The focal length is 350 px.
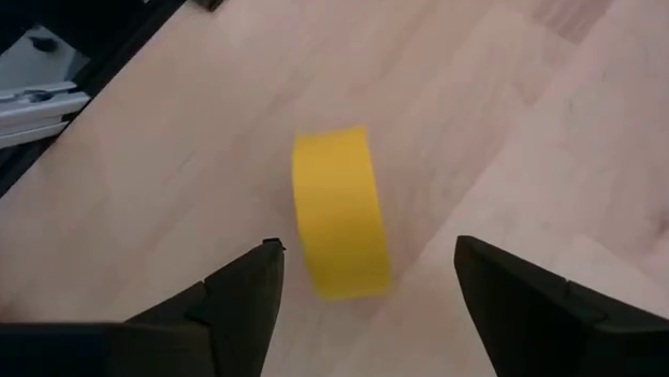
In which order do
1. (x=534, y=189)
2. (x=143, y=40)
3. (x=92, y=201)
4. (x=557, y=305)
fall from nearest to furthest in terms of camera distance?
1. (x=557, y=305)
2. (x=534, y=189)
3. (x=92, y=201)
4. (x=143, y=40)

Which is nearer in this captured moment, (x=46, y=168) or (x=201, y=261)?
(x=201, y=261)

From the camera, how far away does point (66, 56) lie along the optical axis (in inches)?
7.81

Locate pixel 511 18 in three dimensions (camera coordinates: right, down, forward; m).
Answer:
(0.090, -0.086, 0.175)

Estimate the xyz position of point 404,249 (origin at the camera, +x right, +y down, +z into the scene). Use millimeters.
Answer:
(31, 27, 155)

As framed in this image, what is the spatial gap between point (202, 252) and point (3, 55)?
0.573ft

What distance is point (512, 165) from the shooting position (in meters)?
0.159

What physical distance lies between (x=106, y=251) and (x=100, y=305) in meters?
0.025

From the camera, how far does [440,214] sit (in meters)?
0.157

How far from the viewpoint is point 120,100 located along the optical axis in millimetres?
189

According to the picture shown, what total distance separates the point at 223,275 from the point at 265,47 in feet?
0.478

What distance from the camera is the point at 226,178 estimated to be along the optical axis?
0.564 ft

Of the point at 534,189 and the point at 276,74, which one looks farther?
the point at 276,74

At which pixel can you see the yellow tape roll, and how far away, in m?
(339,211), 0.101 m

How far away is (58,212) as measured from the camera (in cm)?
17.7

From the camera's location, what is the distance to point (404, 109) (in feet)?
0.559

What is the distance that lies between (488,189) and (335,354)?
0.328ft

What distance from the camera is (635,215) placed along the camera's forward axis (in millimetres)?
148
